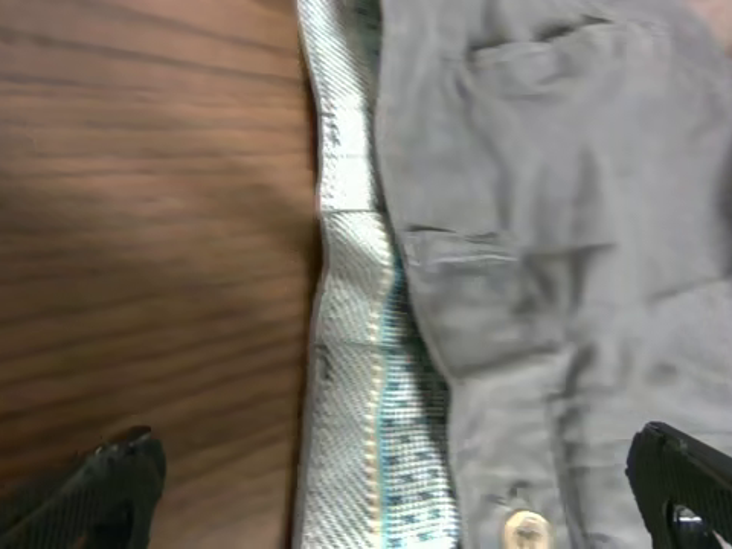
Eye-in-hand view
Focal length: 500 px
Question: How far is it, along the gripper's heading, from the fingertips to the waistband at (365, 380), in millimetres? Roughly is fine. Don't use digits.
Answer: Thirty-nine millimetres

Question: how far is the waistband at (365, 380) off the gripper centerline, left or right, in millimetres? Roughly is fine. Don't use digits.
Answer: Eight millimetres left

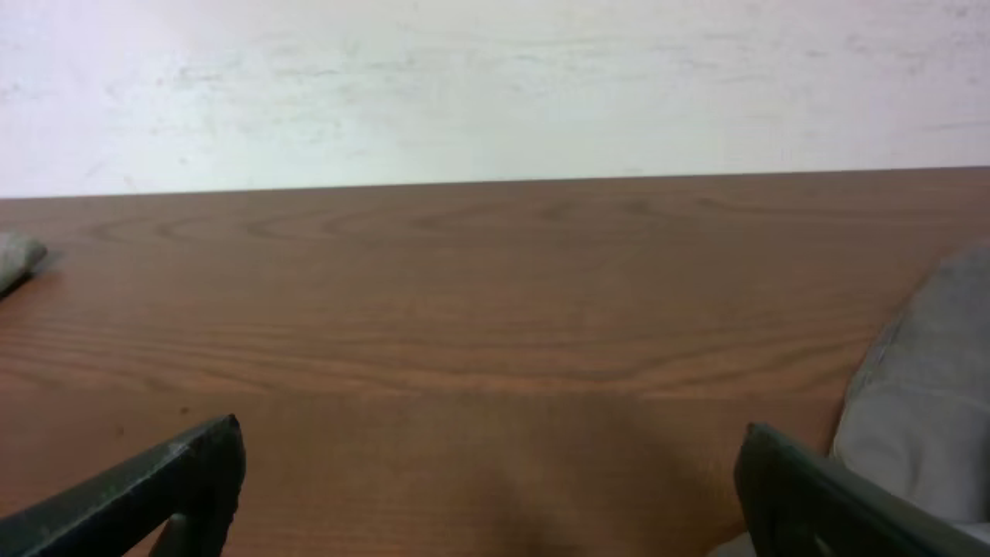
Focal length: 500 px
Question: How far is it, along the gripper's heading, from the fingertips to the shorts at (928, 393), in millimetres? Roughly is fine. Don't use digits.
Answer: One hundred sixty-nine millimetres

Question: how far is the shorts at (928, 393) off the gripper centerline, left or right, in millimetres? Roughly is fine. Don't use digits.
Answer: Two hundred fifty-nine millimetres right

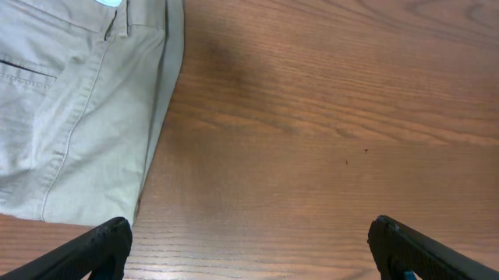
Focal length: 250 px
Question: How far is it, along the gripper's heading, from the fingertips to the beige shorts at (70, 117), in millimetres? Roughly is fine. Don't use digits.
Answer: One hundred sixty-three millimetres

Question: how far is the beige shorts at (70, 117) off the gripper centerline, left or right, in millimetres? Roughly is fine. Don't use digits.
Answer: One hundred eighty millimetres left

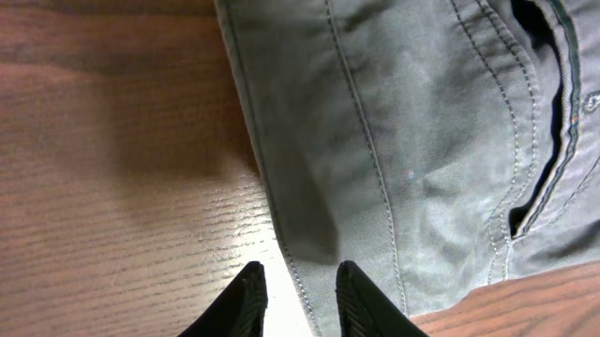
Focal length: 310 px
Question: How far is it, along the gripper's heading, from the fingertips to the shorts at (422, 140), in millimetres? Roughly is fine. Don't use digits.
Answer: Forty millimetres

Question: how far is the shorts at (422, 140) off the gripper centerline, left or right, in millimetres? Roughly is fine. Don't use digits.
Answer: Forty-seven millimetres right

